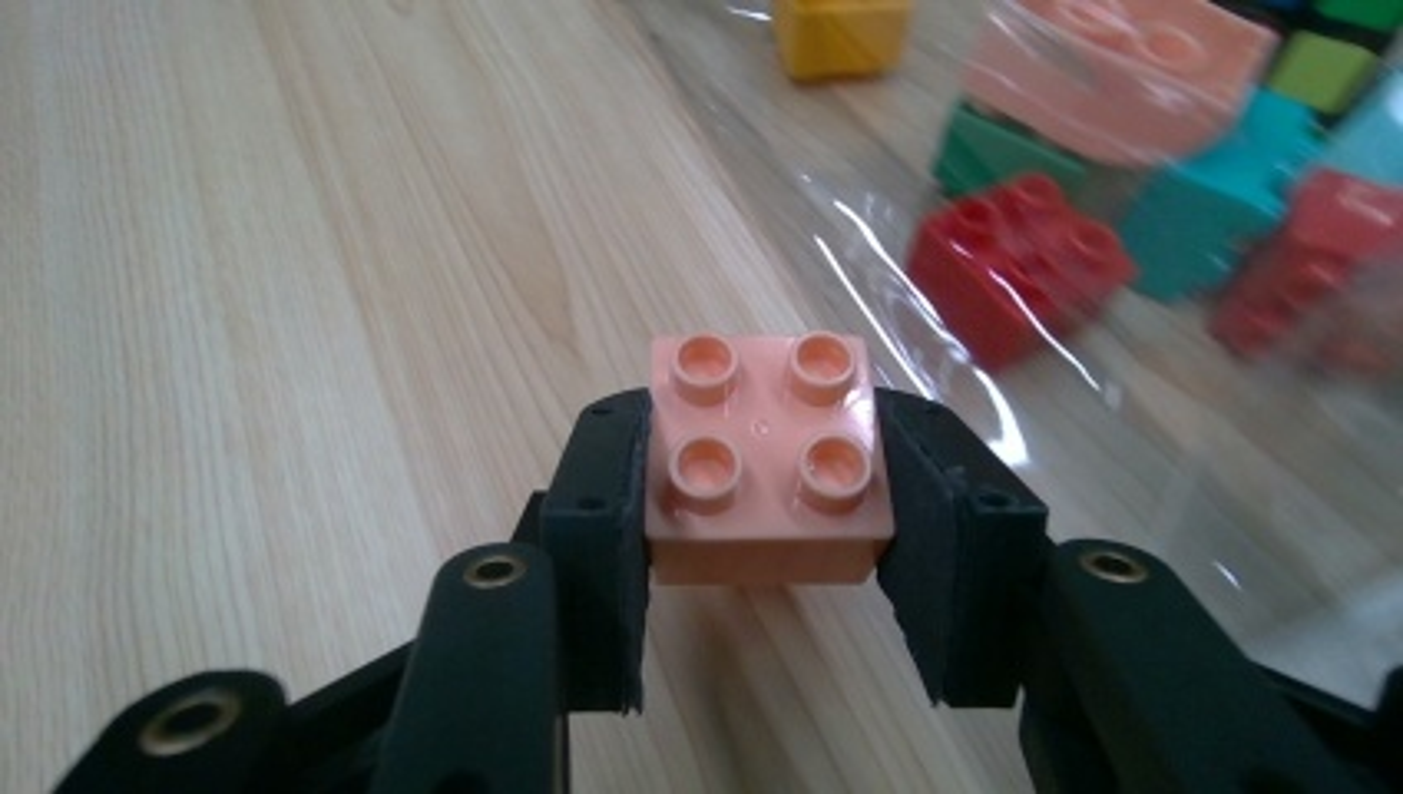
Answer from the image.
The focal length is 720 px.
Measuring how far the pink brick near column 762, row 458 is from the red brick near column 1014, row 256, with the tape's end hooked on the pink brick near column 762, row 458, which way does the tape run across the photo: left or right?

Right.

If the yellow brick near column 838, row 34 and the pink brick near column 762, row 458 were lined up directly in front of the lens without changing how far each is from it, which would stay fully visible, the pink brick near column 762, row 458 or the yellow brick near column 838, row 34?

The pink brick.

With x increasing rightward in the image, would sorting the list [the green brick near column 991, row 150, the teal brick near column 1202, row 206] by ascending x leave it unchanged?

Yes.

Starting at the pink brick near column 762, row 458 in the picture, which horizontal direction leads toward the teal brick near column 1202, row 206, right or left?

Right.

